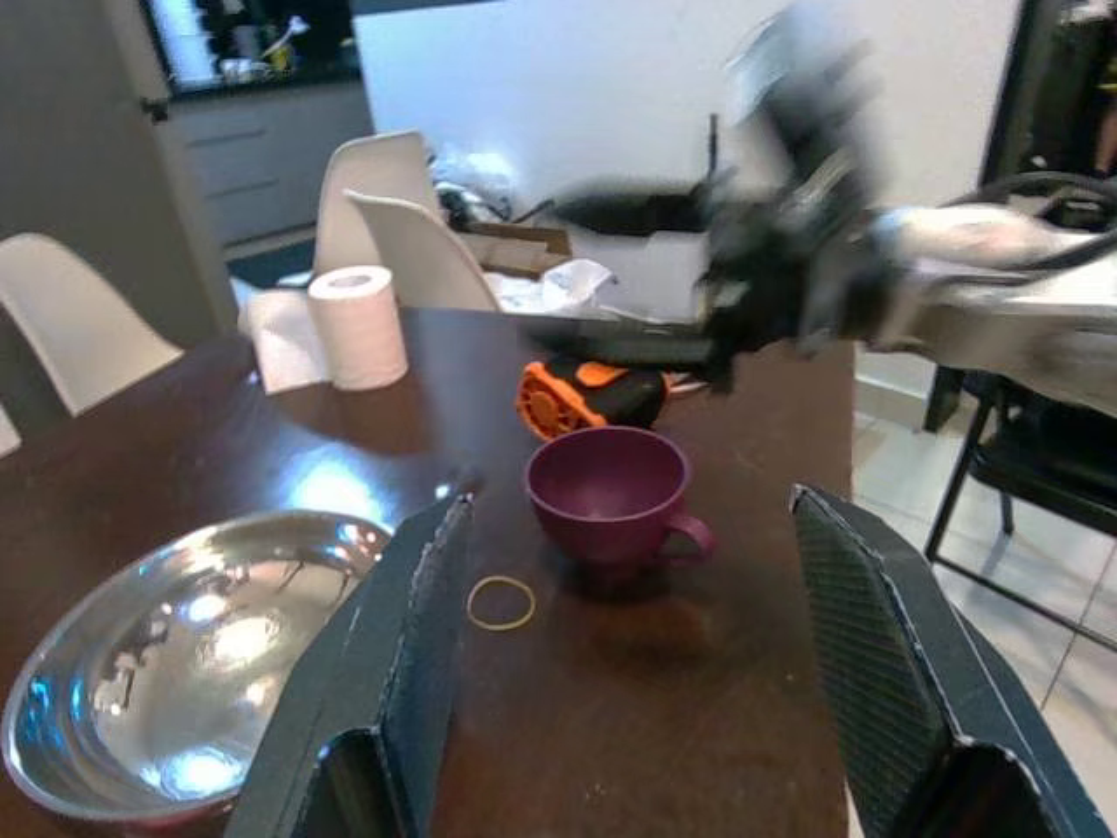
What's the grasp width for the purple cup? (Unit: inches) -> 3.4in.
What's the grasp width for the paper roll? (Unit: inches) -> 2.8in.
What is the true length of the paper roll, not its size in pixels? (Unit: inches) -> 4.6in.
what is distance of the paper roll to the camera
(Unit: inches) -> 24.9in.
